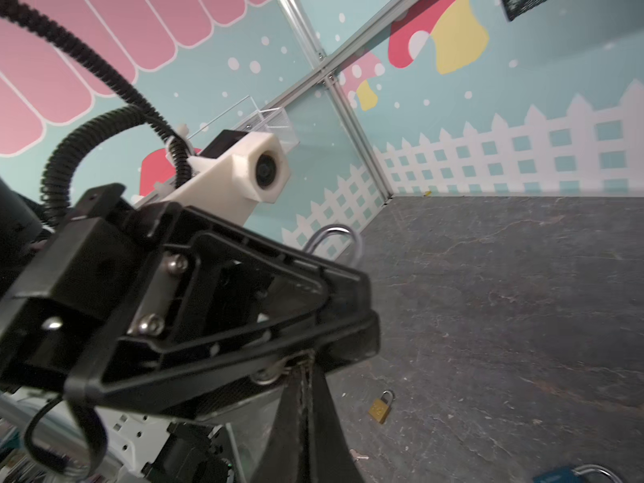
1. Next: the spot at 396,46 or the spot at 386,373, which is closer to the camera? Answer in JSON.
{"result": "spot at 386,373"}
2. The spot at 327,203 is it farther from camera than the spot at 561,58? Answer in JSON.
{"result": true}
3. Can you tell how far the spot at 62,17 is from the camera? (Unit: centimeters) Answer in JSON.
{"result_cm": 49.8}
